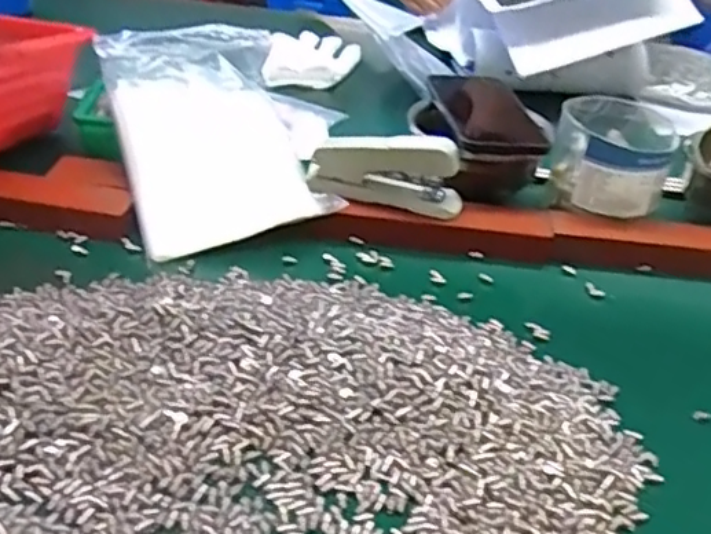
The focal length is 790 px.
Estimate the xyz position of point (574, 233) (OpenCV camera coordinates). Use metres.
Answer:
(0.176, -0.027, 0.630)

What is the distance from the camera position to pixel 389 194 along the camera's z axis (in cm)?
64.9

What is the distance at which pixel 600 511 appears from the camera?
412mm

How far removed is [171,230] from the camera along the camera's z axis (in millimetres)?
595

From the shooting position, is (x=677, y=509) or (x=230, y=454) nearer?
(x=230, y=454)

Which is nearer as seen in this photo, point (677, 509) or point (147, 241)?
point (677, 509)

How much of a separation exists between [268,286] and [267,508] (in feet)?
0.64

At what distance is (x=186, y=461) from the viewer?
424mm

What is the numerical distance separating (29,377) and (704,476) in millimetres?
404

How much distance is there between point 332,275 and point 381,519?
0.732 feet

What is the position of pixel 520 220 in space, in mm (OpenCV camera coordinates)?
(133, -37, 635)

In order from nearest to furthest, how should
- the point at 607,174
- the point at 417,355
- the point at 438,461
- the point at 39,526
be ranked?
the point at 39,526, the point at 438,461, the point at 417,355, the point at 607,174

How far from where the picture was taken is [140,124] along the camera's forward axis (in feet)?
2.12

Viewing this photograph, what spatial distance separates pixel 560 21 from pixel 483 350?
51.1cm

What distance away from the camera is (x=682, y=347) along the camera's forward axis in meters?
0.55

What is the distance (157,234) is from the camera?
593mm

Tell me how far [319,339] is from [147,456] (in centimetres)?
12.5

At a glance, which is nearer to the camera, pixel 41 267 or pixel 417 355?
pixel 417 355

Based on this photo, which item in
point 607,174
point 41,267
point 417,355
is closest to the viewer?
point 417,355

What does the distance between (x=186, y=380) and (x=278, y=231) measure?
0.562 feet

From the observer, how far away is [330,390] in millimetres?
459

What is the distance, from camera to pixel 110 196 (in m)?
0.67

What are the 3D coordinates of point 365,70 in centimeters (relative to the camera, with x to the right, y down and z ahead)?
(1.2, -24.2, 97.6)
